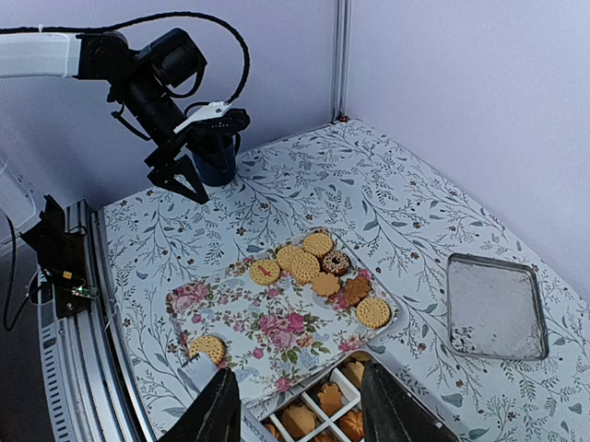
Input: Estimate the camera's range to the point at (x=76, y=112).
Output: 514 millimeters.
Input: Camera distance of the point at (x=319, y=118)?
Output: 883 millimeters.
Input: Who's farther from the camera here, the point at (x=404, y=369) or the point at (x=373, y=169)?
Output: The point at (x=373, y=169).
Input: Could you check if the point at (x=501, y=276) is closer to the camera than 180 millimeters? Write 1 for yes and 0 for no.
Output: 0
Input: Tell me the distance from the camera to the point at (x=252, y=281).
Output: 475 millimeters.
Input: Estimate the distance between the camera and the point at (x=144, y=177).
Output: 696 millimeters.
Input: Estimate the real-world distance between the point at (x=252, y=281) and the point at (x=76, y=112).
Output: 501 millimeters.
